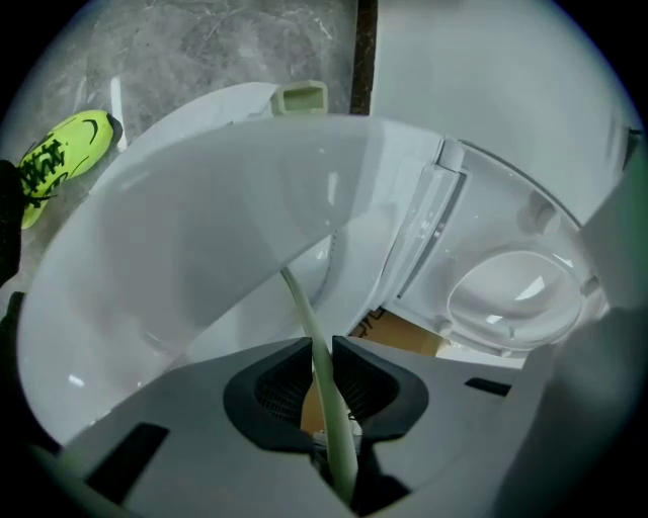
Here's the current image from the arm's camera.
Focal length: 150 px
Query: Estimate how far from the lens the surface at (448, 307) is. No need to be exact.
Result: The surface at (448, 307) sits about 26 centimetres away.
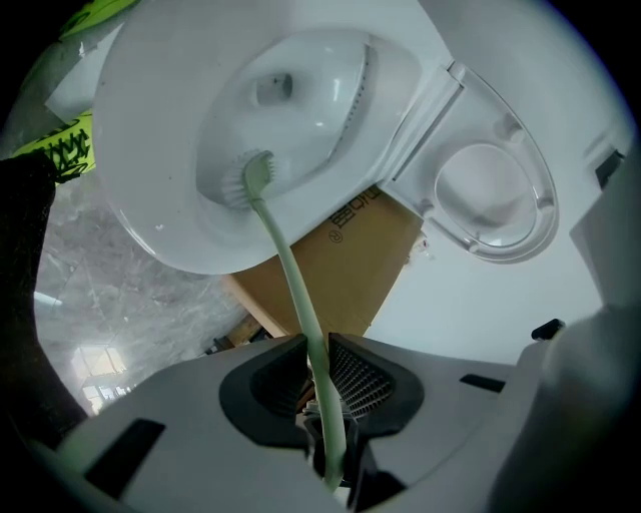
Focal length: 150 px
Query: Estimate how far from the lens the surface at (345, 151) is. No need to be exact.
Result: The surface at (345, 151) sits about 33 centimetres away.
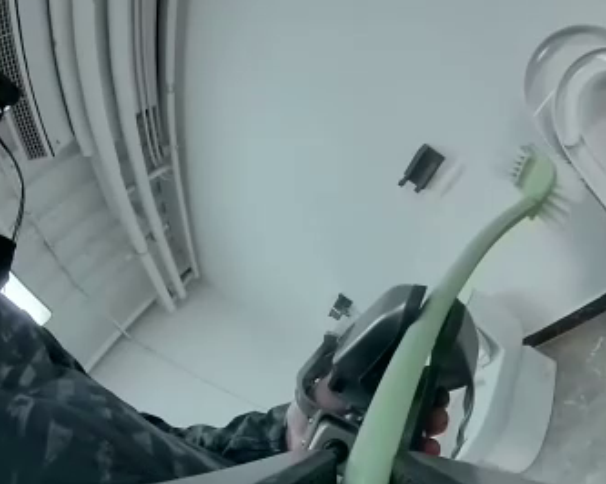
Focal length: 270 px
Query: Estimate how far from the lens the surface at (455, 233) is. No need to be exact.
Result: The surface at (455, 233) sits about 113 centimetres away.
